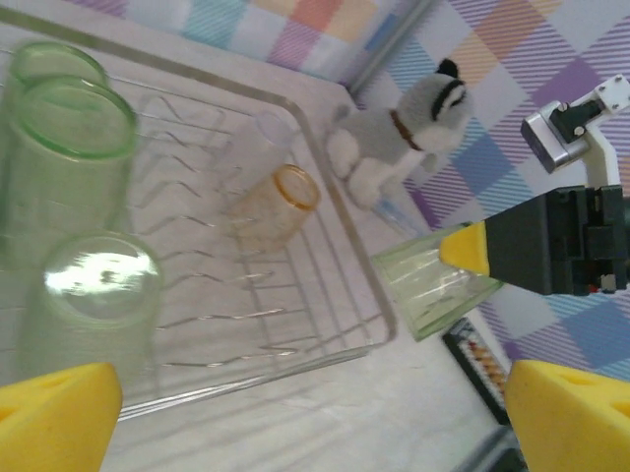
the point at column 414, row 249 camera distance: 0.281 m
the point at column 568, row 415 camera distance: 0.073 m
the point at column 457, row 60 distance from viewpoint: 0.753 m
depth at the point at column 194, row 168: 0.464 m
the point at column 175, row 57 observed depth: 0.567 m
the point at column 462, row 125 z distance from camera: 0.548 m
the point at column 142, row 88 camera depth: 0.490 m
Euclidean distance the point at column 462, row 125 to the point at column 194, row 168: 0.374 m
